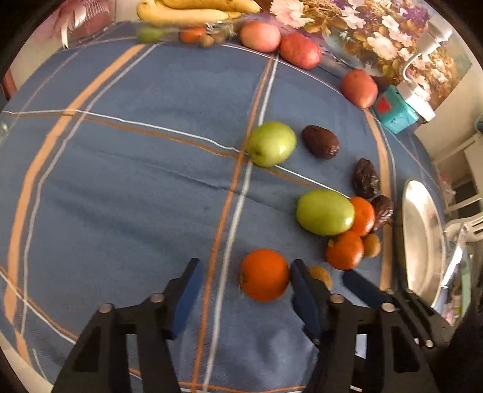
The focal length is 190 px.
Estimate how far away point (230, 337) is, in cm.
11.3
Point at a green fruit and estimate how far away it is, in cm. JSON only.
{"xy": [324, 212], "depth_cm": 13.2}
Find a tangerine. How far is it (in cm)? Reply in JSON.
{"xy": [264, 272], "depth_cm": 10.8}
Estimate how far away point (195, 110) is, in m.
0.158
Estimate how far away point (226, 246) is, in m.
0.133
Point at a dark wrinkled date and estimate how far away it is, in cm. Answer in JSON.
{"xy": [366, 182], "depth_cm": 16.8}
